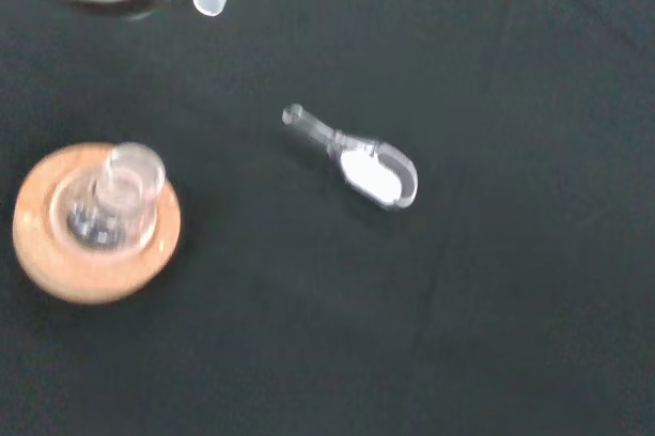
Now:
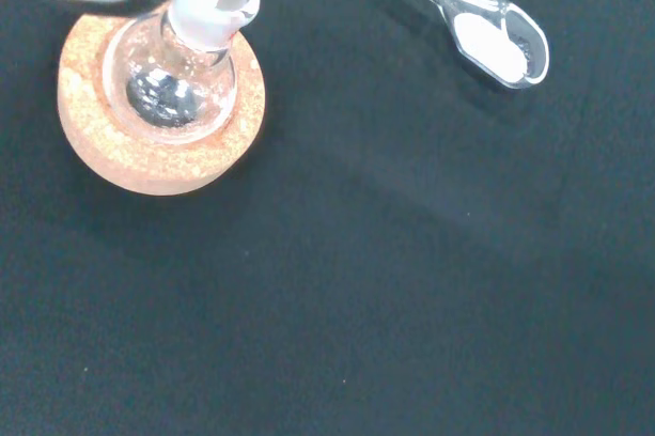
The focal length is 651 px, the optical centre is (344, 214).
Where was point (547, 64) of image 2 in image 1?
[416, 189]
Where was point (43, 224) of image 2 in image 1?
out of view
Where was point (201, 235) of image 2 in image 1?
[126, 332]
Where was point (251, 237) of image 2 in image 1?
[168, 333]
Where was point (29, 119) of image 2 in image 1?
out of view
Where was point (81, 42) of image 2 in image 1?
[34, 189]
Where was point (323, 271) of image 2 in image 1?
[228, 359]
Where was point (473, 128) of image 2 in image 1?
[357, 239]
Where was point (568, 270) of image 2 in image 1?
[439, 354]
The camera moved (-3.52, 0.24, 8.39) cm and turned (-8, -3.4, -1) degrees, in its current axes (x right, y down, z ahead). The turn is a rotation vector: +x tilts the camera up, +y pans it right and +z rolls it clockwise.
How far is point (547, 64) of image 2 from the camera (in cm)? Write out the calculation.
In image 1: (416, 189)
Lens distortion: small
With the camera's turn undone = (416, 189) rotated by (8, 3.4, 1) degrees = (458, 98)
Shift in x = 458 - 547 = -89 px
Pixels from centre = 458 - 344 = 114 px
Depth = (focal length × move right - pixels from centre × move ahead) / shift = (651 × (-3.52) - 114 × 8.39) / (-89) = (-2291.52 - 956.46) / (-89) = -3247.98 / (-89) = 36.5 cm
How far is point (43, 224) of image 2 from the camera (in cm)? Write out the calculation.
In image 1: out of view, so can't triangulate
Estimated depth ≈ 25.7 cm
